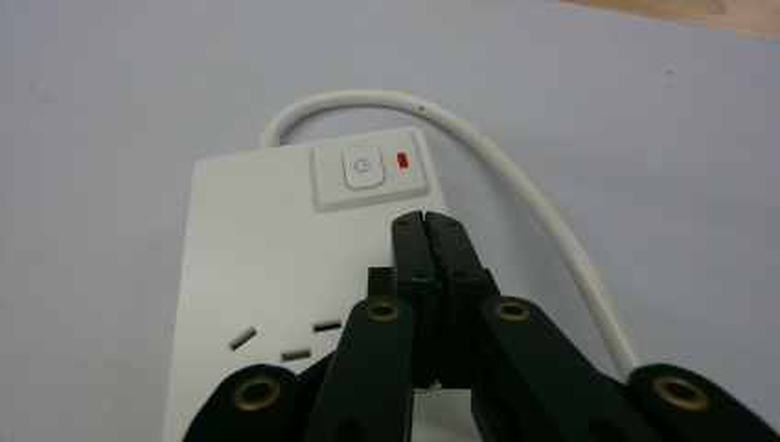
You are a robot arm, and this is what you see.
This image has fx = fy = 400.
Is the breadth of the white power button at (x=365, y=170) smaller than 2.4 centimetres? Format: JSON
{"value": true}
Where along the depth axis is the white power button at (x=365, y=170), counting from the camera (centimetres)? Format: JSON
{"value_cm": 13.3}
